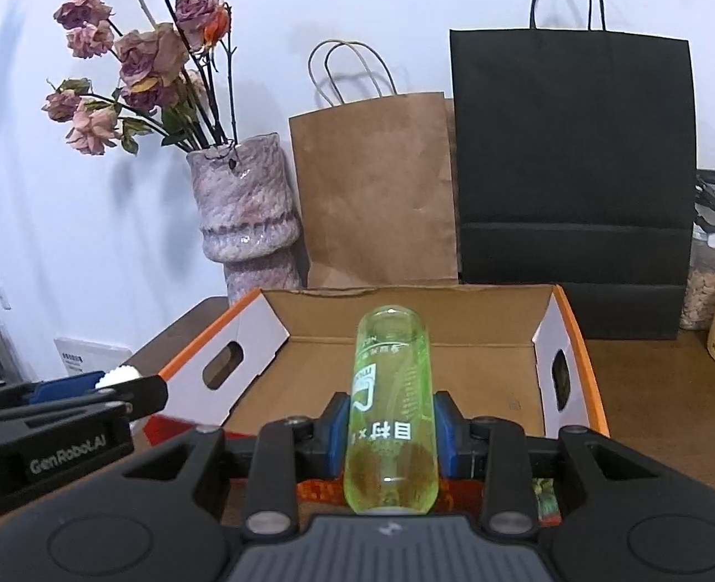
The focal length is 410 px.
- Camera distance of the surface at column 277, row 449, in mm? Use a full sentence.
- Relative to the camera, the surface at column 277, row 449 sits at a depth of 81 mm.
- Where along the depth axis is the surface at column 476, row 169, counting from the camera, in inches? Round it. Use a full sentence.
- The range from the camera to the surface at column 476, row 169 is 15 in.
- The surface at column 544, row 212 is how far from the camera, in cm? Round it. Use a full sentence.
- The distance from the camera to the surface at column 544, row 212 is 37 cm.
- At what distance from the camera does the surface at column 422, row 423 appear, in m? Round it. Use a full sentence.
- From where the picture was taken, the surface at column 422, row 423 is about 0.12 m away.
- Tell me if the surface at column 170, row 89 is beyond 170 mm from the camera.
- Yes.
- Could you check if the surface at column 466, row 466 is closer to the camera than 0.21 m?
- Yes.
